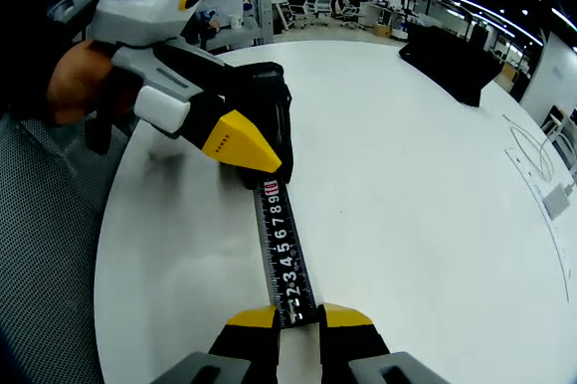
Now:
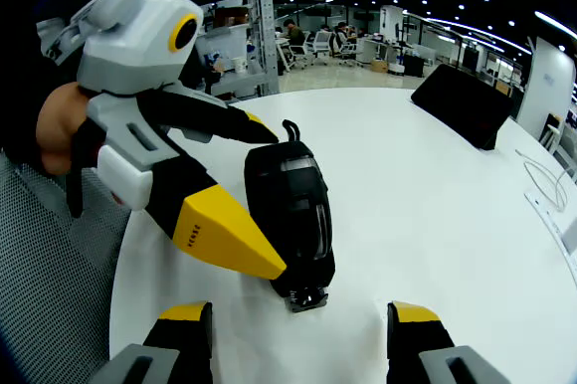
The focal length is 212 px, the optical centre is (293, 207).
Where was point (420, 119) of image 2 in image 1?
[405, 71]
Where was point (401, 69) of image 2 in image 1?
[404, 35]
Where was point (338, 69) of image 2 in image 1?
[339, 30]
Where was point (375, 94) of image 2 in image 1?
[365, 47]
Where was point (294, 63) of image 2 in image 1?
[294, 22]
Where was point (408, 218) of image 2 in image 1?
[377, 140]
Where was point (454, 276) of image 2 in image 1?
[421, 194]
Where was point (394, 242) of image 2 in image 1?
[361, 157]
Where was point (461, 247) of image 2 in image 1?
[430, 172]
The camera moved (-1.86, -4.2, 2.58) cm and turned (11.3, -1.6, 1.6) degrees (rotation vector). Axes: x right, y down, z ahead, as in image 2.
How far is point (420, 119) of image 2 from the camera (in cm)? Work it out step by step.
Match in image 1: (405, 71)
Lens distortion: too large to triangulate
Depth: about 33.6 cm
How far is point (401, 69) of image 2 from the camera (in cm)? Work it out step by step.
Match in image 1: (404, 35)
Lens distortion: too large to triangulate
Depth: about 330.7 cm
